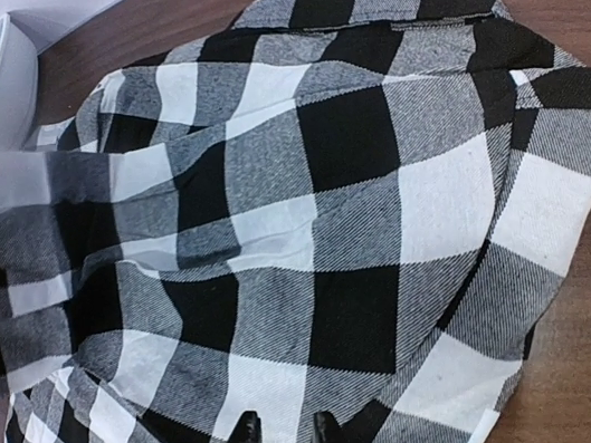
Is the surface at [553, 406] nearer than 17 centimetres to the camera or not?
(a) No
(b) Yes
b
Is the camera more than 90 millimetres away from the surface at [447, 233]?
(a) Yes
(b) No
a
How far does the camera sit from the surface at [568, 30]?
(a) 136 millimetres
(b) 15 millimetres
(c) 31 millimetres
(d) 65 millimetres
a
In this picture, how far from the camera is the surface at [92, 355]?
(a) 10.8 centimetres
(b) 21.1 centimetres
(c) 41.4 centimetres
b
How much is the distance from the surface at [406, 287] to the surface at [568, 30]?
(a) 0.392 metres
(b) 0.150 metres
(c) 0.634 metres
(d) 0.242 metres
b
